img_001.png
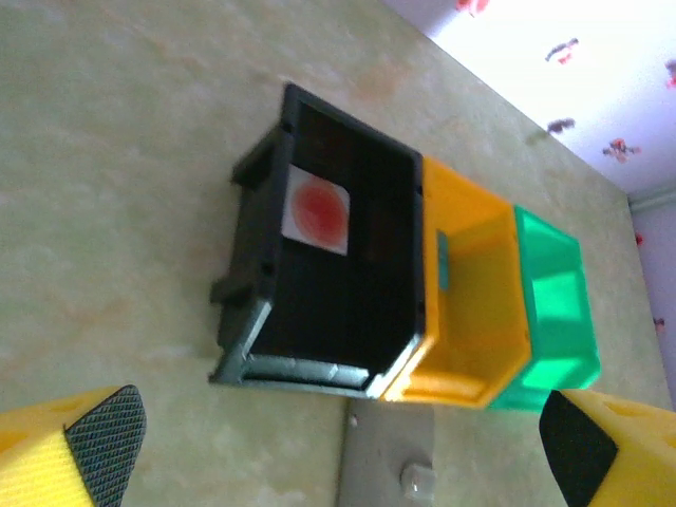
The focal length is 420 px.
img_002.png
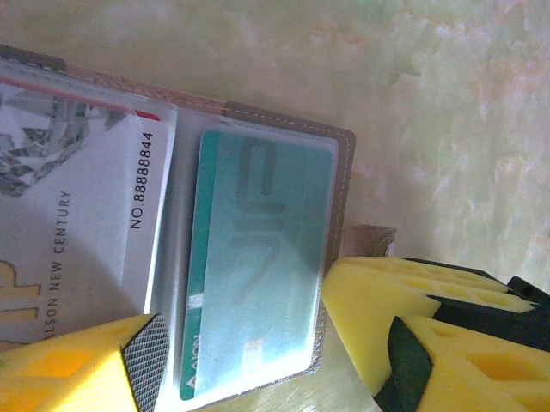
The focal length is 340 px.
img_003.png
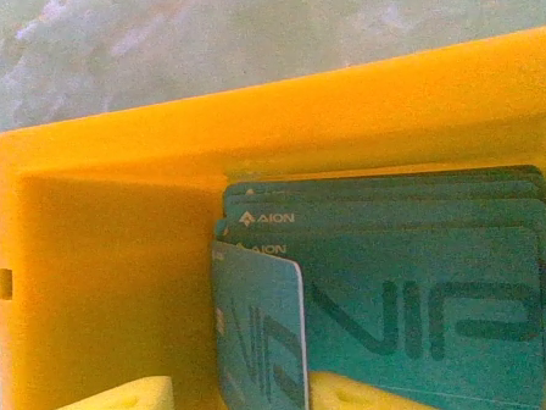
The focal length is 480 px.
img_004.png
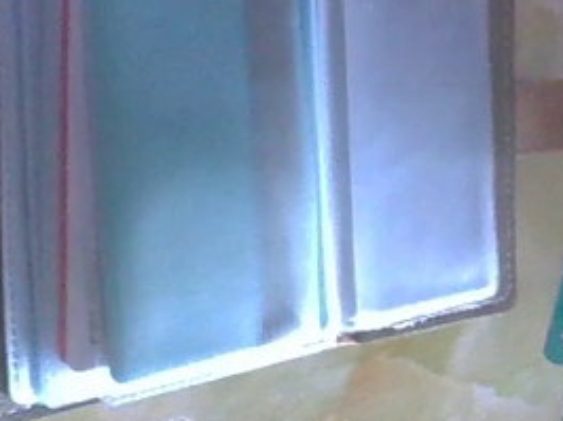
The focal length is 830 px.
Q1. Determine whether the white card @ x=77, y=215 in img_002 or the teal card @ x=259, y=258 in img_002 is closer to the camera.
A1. The white card

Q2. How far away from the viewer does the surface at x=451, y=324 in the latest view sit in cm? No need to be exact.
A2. 24 cm

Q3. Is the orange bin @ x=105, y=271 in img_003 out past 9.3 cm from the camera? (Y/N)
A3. Y

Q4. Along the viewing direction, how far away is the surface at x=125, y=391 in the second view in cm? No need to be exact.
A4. 7 cm

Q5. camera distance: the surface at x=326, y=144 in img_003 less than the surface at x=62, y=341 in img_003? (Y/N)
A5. Y

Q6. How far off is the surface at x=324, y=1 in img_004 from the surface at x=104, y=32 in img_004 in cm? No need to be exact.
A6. 6 cm

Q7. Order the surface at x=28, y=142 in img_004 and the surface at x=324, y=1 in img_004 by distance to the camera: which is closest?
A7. The surface at x=28, y=142 in img_004

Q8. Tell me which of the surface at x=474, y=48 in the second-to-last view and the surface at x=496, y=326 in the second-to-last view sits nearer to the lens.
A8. The surface at x=474, y=48 in the second-to-last view

